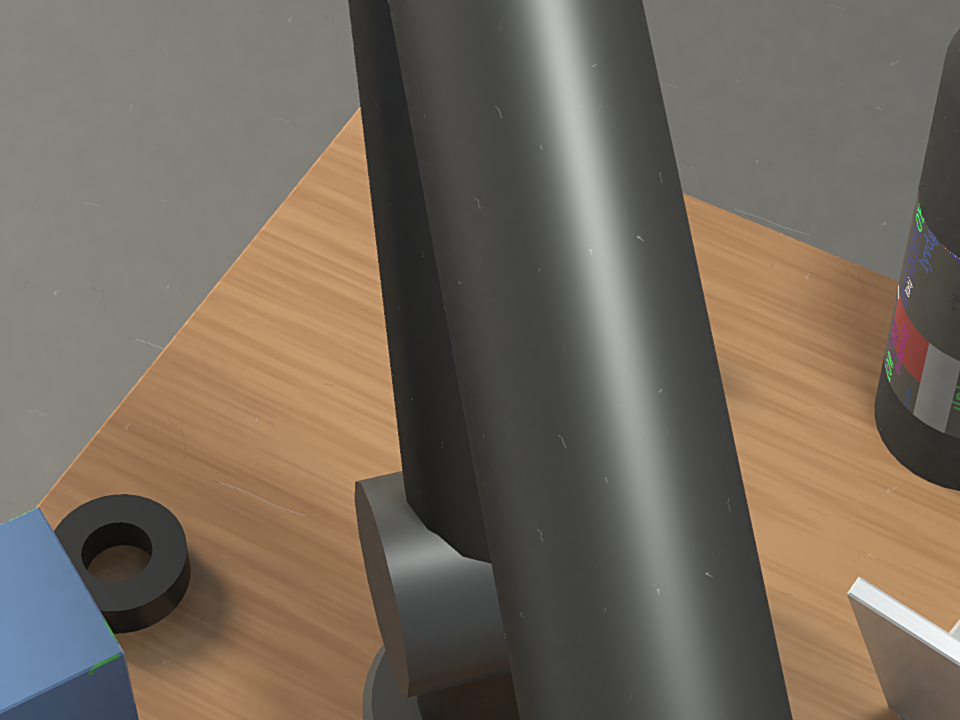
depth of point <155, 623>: 1142 mm
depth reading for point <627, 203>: 627 mm
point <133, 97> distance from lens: 2401 mm
